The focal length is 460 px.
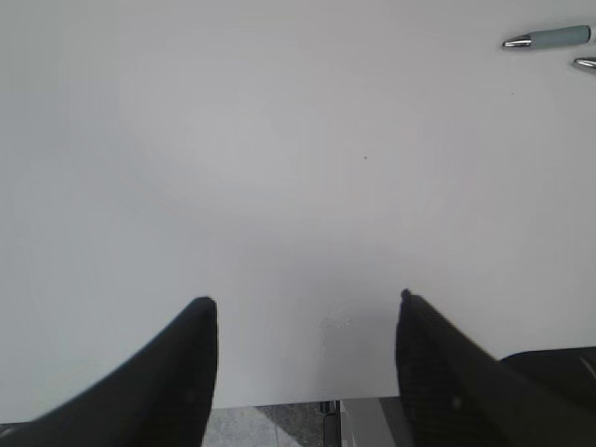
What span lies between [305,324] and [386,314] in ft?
0.185

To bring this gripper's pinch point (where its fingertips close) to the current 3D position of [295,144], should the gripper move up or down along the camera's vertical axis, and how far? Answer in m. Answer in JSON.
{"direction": "up", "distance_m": 0.077}

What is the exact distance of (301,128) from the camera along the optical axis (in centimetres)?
32.3

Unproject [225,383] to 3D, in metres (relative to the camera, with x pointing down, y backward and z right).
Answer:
(0.123, -0.325, -0.051)

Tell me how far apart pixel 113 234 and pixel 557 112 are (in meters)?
0.321

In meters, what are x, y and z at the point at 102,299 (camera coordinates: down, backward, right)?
(0.065, -0.328, -0.139)

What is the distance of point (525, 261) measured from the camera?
1.043ft

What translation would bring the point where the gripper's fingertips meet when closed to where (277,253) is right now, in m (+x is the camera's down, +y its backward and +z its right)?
(0.000, -0.203, -0.017)

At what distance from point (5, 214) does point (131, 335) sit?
0.411ft

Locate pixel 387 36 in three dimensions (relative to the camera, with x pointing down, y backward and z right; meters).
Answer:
(-0.120, -0.321, 0.062)

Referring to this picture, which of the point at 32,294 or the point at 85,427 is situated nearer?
the point at 85,427

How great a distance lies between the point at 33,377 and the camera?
33.0 centimetres

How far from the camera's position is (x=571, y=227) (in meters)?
0.317

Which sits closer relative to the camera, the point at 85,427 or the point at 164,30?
the point at 85,427

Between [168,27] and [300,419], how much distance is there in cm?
94.7

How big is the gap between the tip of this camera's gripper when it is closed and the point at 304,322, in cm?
20.8

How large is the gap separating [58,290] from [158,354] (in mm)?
282

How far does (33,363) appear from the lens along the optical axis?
1.081 ft

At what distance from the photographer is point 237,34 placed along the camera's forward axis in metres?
0.324

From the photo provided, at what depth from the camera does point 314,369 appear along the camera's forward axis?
323mm

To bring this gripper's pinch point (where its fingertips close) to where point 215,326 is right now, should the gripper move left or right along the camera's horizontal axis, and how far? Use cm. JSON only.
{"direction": "left", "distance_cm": 2.3}

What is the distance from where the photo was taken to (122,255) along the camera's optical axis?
0.327m

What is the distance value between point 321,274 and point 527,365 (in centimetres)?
15.6

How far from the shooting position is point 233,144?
1.064ft
